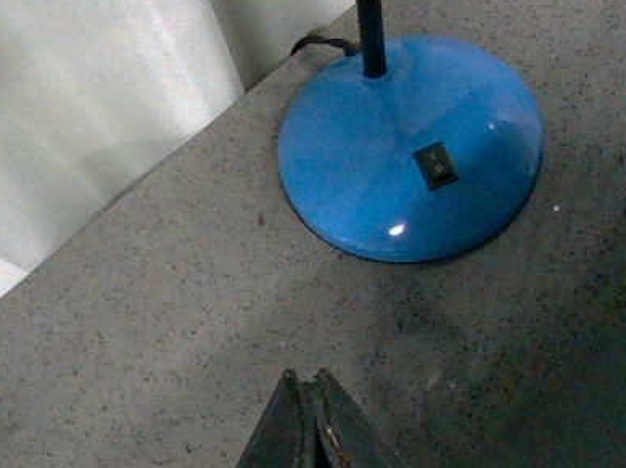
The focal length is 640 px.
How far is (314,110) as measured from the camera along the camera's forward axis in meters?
0.36

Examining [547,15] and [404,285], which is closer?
[404,285]

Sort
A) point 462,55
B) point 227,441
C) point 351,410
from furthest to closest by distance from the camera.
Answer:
point 462,55
point 227,441
point 351,410

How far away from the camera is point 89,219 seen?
0.39 m

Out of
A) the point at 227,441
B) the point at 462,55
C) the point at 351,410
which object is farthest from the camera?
the point at 462,55

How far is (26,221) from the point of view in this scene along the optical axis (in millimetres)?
349

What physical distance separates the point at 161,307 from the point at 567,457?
207mm

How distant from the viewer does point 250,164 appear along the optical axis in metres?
0.38

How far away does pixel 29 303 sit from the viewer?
35.8 centimetres

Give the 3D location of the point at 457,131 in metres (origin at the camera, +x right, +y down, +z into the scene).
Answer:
(0.071, -0.051, 0.333)

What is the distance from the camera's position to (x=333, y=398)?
91 millimetres

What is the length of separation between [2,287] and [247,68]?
0.20 metres

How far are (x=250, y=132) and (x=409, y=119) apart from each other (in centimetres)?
10.0

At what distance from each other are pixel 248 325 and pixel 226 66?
0.16m

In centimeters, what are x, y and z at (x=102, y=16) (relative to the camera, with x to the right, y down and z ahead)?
(-10.2, -10.5, 30.3)

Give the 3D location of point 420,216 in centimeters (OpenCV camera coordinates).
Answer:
(5.2, -0.8, 32.4)

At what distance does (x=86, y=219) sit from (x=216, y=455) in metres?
0.17

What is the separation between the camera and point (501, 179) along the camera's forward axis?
328 mm

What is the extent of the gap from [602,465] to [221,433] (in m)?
0.17

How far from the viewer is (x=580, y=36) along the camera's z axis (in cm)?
37.9

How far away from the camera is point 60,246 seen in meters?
0.38

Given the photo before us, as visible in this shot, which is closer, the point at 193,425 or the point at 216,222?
the point at 193,425
